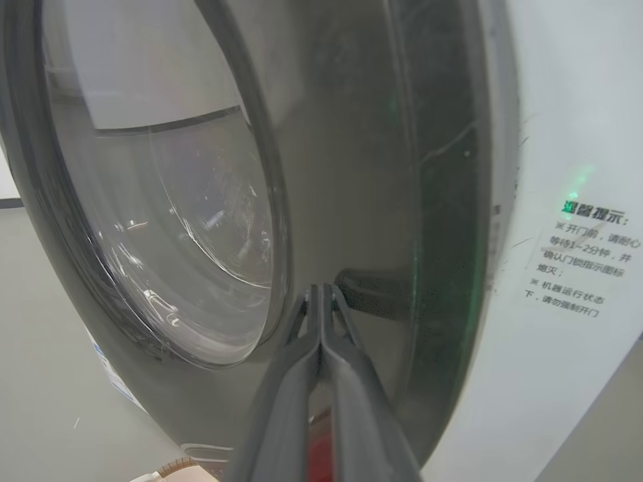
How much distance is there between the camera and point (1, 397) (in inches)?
22.00

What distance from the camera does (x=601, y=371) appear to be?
14.1cm

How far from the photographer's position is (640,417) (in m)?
0.638

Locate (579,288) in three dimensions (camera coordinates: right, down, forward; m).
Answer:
(0.104, 0.019, 0.134)

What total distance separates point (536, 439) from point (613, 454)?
626 mm

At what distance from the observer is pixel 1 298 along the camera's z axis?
30.84 inches

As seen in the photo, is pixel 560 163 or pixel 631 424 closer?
pixel 560 163

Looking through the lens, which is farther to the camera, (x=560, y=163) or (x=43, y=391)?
(x=43, y=391)

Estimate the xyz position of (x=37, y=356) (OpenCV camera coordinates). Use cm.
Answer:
(-59.7, 24.4, 64.8)

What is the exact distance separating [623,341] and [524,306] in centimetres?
3.7

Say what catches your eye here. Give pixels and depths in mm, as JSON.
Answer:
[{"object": "notice", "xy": [584, 264], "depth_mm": 130}, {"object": "washing machine", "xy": [617, 100], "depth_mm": 106}]

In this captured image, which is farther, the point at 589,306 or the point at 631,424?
the point at 631,424

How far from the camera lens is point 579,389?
0.489ft

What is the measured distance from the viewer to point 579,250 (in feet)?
0.424

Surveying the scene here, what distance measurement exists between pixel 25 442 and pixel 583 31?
2.629 ft

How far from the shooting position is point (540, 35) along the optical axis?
0.113 m

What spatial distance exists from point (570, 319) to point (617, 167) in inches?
2.57

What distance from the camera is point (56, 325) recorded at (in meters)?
0.724
